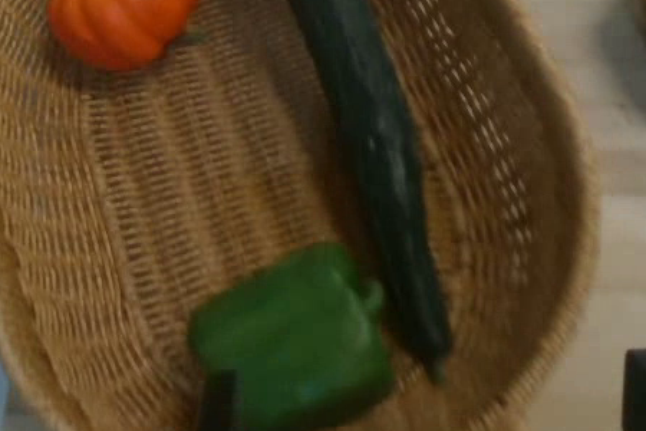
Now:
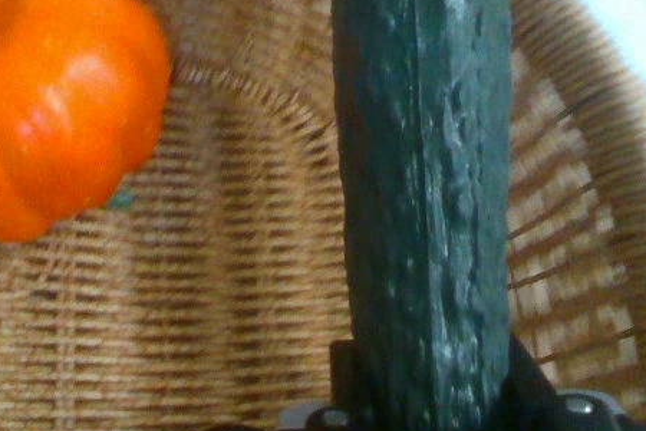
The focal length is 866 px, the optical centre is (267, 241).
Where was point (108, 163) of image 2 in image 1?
[175, 0]
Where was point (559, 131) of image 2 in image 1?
out of view
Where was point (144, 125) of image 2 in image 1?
out of view
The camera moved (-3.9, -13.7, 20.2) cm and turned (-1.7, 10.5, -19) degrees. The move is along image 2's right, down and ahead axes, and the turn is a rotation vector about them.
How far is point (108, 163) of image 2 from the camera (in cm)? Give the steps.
Same point in image 1: (175, 0)
Lens distortion: small
Without the rotation = (175, 0) rotated by (1.7, -10.5, 19) degrees = (104, -79)
Shift in y = -79 − 163 = -242 px
Pixels from centre = -79 − 241 = -320 px
Depth = (focal length × move down − pixels from centre × move ahead) / shift = (866 × (-13.7) − (-320) × 20.2) / (-242) = (-11864.2 − (-6464)) / (-242) = -5400.2 / (-242) = 22.3 cm
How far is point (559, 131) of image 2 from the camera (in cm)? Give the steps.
Same point in image 1: out of view, so can't triangulate
Depth ≈ 24.6 cm
